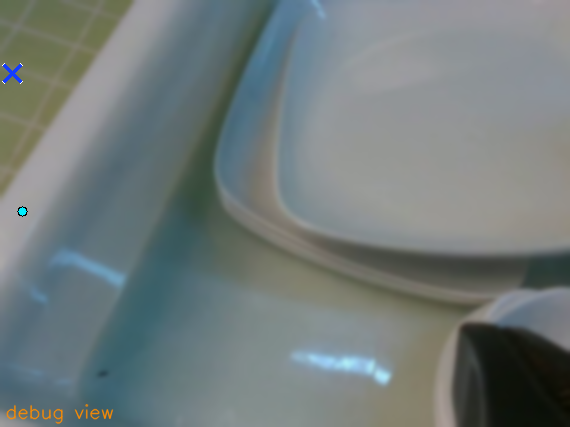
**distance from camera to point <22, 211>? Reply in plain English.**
I'd estimate 229 mm.

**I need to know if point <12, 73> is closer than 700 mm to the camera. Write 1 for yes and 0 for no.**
1

